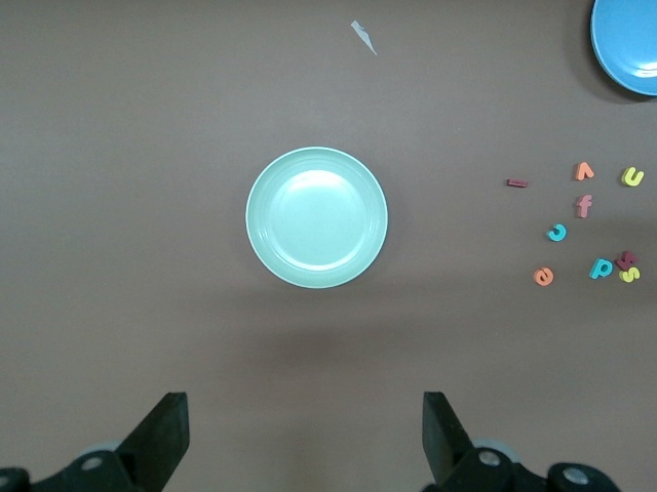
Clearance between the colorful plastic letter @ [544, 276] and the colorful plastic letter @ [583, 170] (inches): 5in
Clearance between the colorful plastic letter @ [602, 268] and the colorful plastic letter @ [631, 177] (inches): 4in
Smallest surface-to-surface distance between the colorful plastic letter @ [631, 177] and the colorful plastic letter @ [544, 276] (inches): 6in
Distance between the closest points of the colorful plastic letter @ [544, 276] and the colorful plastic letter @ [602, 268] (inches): 2in
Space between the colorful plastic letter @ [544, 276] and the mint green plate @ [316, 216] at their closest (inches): 9in
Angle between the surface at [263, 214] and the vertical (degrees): 63 degrees
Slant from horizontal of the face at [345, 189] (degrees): 4 degrees
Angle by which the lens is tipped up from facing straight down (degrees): 7 degrees
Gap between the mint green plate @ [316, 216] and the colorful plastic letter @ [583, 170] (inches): 11in
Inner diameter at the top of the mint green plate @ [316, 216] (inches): 7in
